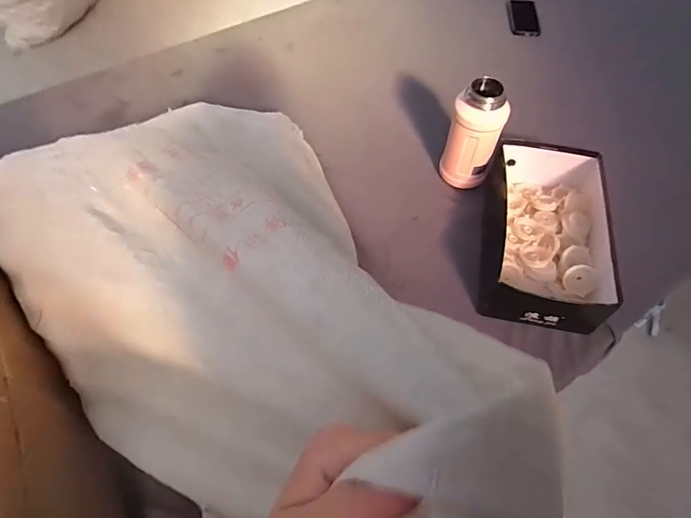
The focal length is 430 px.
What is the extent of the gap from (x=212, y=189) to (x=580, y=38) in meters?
1.383

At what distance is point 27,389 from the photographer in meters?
0.499

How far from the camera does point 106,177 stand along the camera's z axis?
0.520m

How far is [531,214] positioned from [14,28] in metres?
2.162

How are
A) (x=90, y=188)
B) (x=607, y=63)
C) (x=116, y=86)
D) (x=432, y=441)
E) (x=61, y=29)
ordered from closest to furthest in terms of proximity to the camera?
(x=432, y=441)
(x=90, y=188)
(x=116, y=86)
(x=607, y=63)
(x=61, y=29)

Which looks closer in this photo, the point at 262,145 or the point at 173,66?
the point at 262,145

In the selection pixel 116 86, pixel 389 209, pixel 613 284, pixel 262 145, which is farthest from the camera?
pixel 116 86

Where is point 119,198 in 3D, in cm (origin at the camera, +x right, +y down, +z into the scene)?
(-24.0, -6.5, 47.2)

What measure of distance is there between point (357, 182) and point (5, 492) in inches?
25.47

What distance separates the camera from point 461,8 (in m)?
1.213

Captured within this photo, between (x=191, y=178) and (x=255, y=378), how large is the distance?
0.234m

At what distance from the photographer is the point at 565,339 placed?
2.050ft

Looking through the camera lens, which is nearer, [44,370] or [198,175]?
[198,175]

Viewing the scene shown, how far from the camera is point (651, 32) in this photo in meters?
1.130

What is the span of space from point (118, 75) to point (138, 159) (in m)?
0.622

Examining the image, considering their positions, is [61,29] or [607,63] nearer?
[607,63]

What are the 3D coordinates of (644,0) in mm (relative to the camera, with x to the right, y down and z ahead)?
(837, -721, 1179)

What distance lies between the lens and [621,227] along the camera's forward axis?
94.1cm

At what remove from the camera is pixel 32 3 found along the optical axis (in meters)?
1.784

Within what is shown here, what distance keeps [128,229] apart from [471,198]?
563mm

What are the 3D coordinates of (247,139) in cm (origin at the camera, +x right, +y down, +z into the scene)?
(-14.8, -18.0, 66.3)

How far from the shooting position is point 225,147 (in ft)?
2.057

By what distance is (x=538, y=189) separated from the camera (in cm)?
74.1
